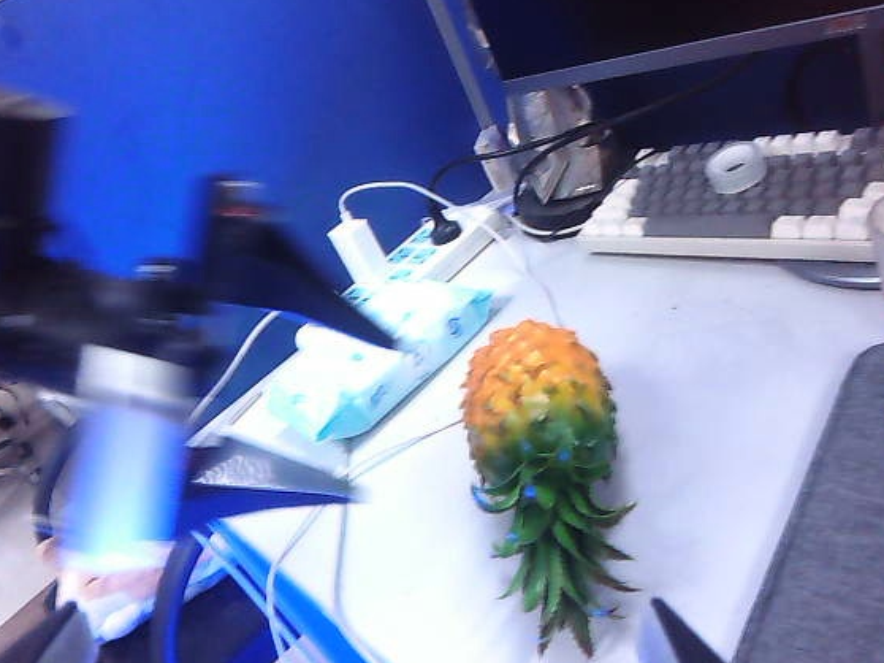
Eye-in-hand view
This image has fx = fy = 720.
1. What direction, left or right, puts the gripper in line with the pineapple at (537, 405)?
For the pineapple, it's right.
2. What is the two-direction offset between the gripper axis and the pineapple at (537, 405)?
The gripper should go 6.7 cm to the right and 18.4 cm down.
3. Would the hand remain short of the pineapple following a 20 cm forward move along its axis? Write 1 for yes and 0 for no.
1
